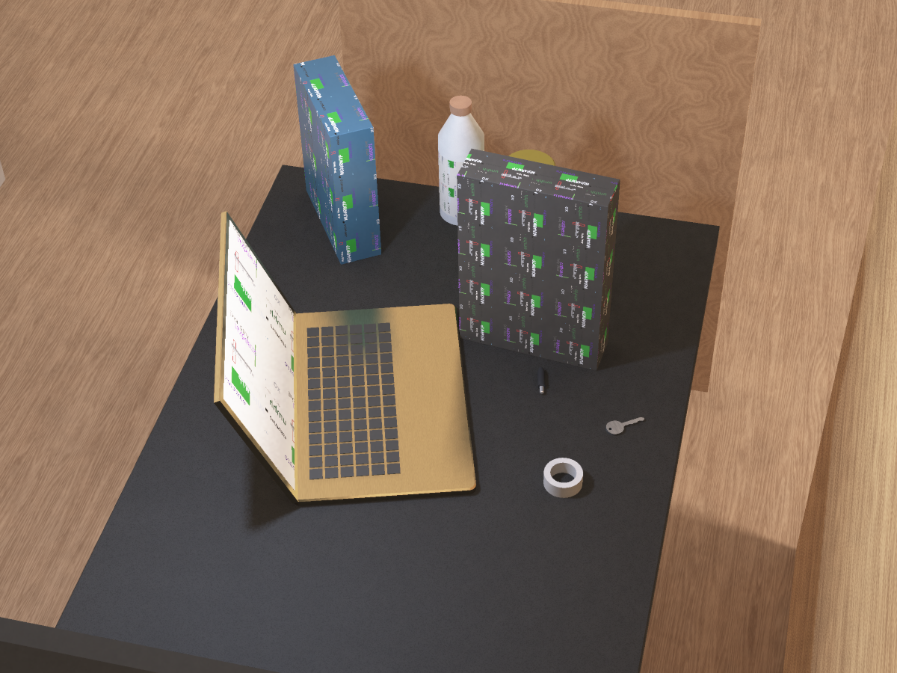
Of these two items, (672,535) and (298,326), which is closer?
(298,326)

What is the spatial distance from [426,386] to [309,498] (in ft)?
0.756

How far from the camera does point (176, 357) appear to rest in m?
3.118

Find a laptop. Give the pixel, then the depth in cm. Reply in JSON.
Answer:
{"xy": [340, 390], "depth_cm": 204.9}

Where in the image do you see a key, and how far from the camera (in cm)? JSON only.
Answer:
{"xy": [620, 427], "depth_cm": 200.9}

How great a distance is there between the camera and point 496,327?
2.092 m

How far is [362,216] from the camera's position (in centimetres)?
219.0

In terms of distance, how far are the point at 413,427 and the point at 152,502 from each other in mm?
334

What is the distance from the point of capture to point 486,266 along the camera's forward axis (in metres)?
2.021

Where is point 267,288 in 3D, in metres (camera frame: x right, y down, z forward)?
(-0.235, -0.063, 2.074)

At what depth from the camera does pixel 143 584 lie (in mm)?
1855

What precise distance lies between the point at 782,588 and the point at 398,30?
1.136 meters

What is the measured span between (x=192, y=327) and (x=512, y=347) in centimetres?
122.3

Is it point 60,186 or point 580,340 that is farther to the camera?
point 60,186

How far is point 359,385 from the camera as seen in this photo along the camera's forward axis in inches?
80.95

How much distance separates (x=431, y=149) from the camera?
277.0cm

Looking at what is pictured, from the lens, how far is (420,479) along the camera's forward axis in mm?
1944

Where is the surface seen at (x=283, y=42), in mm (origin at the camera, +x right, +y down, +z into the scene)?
(-399, -711, 3865)

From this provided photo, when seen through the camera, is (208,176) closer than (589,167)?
No
